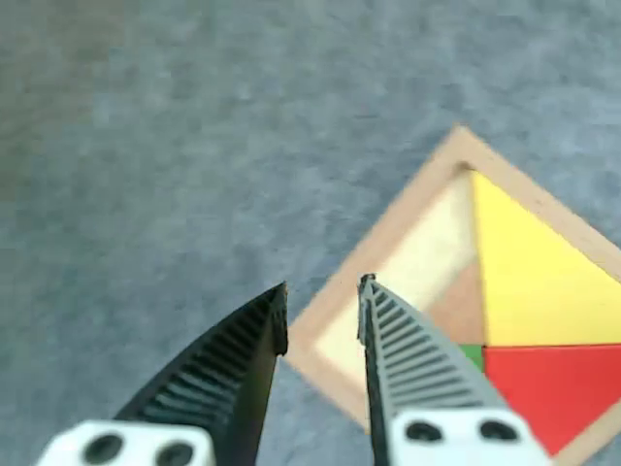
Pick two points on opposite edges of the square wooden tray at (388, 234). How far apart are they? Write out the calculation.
Real size ≈ 12.3 cm
Edges: (366, 235), (611, 438)
Apparent size = √((611 − 366)² + (438 − 235)²) = 318 px
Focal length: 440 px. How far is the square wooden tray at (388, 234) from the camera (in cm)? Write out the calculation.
Depth = focal length × real size / apparent size = 440 × 12.3 / 318 = 17.0 cm
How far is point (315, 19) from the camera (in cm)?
17.3
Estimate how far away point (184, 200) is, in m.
0.20
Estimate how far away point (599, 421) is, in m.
0.17
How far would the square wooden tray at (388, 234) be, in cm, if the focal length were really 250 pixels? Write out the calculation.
Depth = focal length × real size / apparent size = 250 × 12.3 / 318 = 9.7 cm
